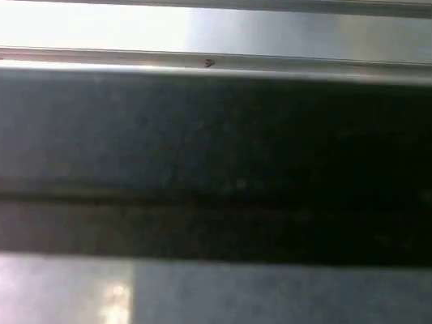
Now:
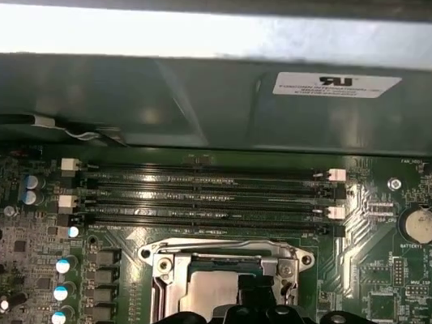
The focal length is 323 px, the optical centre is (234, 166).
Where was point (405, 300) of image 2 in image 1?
out of view
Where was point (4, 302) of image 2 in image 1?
out of view
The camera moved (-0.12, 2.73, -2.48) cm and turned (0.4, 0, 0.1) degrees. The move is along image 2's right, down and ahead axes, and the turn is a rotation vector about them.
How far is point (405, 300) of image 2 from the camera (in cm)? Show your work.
Match in image 1: out of view, so can't triangulate
Depth ≈ 18.7 cm
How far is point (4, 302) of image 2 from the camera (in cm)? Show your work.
Match in image 1: out of view, so can't triangulate
Depth ≈ 17.3 cm
